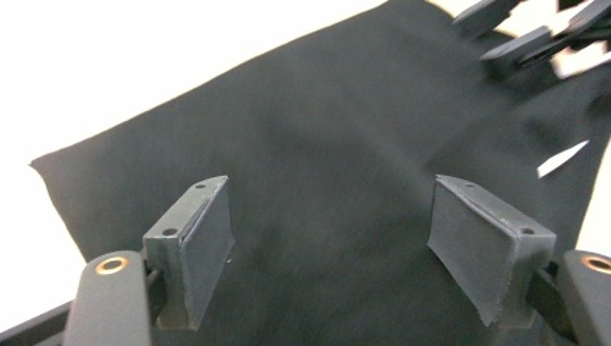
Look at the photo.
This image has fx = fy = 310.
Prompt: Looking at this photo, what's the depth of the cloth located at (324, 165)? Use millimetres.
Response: 191 mm

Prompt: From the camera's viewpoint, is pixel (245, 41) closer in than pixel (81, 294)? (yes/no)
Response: no

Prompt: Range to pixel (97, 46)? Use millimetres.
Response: 209 mm

